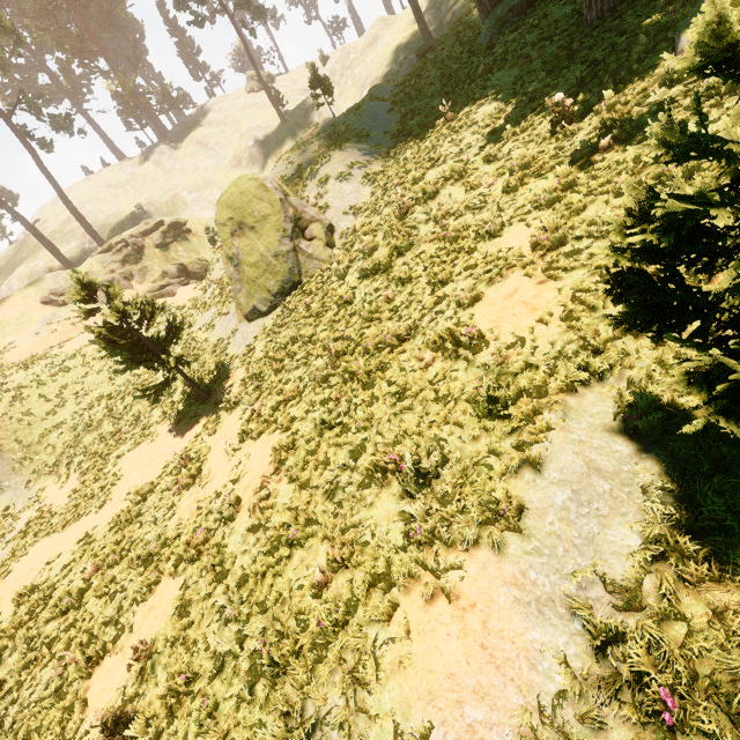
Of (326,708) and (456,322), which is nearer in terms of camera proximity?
(326,708)

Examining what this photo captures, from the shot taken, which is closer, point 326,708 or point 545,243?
point 326,708

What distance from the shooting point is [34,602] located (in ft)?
30.8

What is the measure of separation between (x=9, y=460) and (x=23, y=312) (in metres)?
18.4

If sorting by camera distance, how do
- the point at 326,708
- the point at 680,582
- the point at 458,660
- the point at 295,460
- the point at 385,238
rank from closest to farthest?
1. the point at 680,582
2. the point at 458,660
3. the point at 326,708
4. the point at 295,460
5. the point at 385,238

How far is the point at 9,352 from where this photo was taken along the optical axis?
27578 millimetres

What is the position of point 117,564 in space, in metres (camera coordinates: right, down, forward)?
(-6.36, 4.90, 9.31)

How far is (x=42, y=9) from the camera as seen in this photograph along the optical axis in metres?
58.7

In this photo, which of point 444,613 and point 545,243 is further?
point 545,243

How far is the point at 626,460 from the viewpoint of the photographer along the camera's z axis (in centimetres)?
392

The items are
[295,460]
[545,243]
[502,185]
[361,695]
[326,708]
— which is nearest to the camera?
[361,695]

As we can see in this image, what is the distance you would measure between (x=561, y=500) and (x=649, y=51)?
38.0 ft

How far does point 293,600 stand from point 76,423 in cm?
1944

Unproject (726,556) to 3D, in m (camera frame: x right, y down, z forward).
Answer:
(2.91, 1.52, 3.02)

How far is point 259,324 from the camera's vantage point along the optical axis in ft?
51.3

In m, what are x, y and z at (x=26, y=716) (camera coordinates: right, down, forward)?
(-6.37, 6.41, 6.85)

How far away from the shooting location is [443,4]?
31.0m

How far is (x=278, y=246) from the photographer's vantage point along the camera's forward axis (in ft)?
47.8

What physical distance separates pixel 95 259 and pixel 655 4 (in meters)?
43.1

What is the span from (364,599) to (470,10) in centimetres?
3621

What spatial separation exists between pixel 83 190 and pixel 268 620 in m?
83.0

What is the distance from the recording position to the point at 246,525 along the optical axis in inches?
273

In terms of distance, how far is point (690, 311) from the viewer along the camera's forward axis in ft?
9.57
